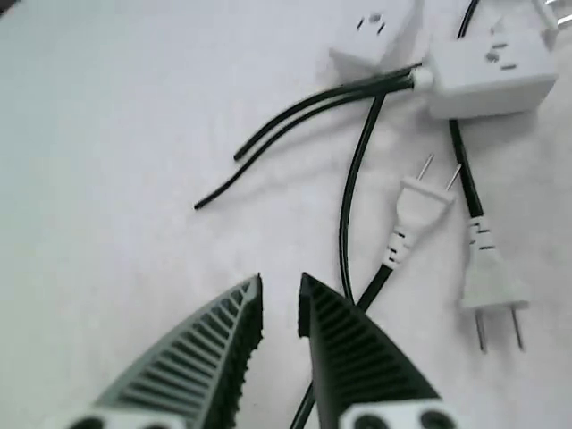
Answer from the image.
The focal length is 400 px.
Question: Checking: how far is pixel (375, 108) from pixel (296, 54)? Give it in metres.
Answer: approx. 0.07 metres

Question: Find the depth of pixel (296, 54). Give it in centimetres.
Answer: approx. 25 centimetres

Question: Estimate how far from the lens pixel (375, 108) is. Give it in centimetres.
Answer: approx. 21 centimetres

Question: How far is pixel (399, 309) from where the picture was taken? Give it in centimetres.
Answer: approx. 18 centimetres

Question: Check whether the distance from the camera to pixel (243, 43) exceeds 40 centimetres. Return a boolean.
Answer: false

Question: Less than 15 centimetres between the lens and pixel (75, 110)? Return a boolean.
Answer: false

